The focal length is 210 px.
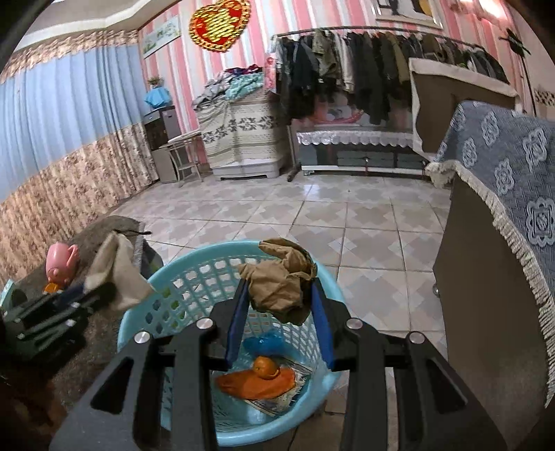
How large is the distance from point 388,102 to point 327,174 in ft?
2.798

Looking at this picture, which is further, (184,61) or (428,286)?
(184,61)

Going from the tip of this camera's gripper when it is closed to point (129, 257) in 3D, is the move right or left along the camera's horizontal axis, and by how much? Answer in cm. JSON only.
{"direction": "left", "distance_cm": 14.0}

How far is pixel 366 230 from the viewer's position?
3.573 feet

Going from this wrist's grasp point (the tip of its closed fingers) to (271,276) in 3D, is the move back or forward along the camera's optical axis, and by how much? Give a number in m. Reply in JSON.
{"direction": "back", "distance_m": 0.019}

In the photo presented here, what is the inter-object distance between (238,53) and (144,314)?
98.86 inches

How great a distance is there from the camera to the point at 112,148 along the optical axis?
1973 mm

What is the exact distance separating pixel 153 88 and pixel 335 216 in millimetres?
2820

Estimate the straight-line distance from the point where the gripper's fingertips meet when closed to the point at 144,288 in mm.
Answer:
123

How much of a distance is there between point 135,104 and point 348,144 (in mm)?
2777

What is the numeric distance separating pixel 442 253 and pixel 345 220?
653 millimetres

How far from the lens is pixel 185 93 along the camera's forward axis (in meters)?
2.140

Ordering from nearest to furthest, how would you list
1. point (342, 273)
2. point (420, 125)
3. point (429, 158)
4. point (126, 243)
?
point (126, 243) < point (342, 273) < point (420, 125) < point (429, 158)

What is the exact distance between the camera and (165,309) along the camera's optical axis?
0.249m

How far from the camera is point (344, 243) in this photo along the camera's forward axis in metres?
1.030

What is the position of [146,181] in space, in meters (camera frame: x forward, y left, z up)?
(2.554, 1.868, 0.661)

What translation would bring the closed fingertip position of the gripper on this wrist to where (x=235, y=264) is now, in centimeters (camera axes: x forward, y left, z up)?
(17.2, 6.3, -1.5)

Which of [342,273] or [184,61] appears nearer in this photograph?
[342,273]

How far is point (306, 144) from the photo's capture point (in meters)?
1.768

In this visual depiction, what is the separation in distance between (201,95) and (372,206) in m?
1.768

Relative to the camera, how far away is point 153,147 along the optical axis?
7.890ft

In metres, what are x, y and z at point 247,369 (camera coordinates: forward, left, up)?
(0.336, 0.058, -0.266)

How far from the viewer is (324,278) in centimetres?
21.6

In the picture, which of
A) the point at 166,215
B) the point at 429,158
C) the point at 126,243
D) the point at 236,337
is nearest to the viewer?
the point at 236,337

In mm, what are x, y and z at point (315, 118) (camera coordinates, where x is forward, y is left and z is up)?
(1887, -361, 1076)

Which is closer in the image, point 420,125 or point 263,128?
point 420,125

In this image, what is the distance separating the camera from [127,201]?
2.319m
